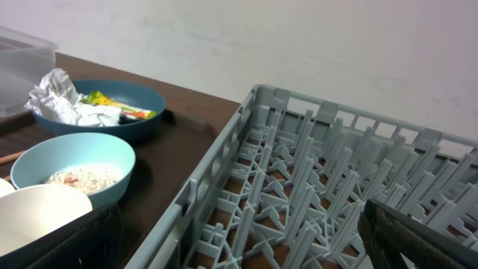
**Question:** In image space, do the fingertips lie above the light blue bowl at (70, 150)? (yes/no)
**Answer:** No

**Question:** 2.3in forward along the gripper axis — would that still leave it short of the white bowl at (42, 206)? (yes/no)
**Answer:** Yes

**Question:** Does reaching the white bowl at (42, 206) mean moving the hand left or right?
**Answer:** left

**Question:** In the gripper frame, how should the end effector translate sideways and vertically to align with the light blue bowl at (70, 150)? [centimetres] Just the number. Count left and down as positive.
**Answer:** +21.5, +7.7

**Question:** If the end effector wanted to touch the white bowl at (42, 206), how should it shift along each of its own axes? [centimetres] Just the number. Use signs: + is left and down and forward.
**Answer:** +15.2, +5.9, +7.4

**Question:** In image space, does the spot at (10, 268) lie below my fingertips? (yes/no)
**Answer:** Yes

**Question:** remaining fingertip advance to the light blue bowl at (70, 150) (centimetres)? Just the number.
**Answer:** 19.9

